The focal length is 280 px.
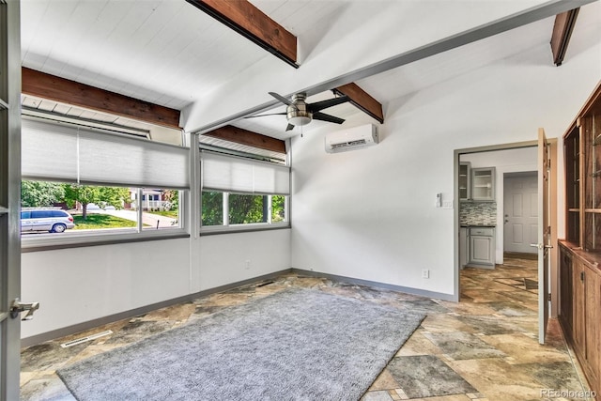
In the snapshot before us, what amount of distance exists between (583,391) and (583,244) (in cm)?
115

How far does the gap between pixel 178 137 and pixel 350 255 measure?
320 centimetres

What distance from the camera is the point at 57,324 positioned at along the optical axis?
2.76 meters

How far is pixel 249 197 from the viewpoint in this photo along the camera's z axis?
197 inches

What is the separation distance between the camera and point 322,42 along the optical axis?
2527 mm

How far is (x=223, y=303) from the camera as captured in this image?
3.71 meters

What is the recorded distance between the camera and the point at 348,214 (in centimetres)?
474

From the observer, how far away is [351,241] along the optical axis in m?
4.70

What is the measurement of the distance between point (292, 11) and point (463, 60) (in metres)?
2.27

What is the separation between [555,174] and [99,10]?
464 cm

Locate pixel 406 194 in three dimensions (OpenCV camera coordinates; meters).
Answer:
(1.56, -0.08, 4.16)

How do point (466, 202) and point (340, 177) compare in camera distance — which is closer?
point (340, 177)

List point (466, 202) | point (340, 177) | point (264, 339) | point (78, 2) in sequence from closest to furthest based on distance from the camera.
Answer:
point (78, 2)
point (264, 339)
point (340, 177)
point (466, 202)

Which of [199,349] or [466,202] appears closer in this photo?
[199,349]

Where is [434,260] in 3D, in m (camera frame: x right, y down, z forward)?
(1.85, 0.83, 3.90)

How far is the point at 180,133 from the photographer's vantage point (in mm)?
3934

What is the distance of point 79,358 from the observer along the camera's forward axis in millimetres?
2381

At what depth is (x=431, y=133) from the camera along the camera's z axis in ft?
12.9

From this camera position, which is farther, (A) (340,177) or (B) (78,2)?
(A) (340,177)

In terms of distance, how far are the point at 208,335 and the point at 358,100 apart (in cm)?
324

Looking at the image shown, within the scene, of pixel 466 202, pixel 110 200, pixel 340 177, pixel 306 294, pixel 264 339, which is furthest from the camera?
pixel 466 202

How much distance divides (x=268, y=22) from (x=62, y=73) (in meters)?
2.12

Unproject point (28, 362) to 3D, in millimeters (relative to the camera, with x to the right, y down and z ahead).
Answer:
(-2244, 1333, 2326)
